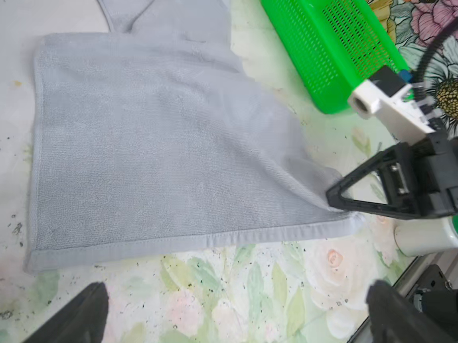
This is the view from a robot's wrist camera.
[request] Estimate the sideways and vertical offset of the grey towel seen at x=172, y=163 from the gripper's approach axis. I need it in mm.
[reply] 76 millimeters left and 75 millimeters down
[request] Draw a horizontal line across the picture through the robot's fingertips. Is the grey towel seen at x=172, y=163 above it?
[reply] yes
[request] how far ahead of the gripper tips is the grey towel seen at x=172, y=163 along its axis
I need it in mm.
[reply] 220 millimeters
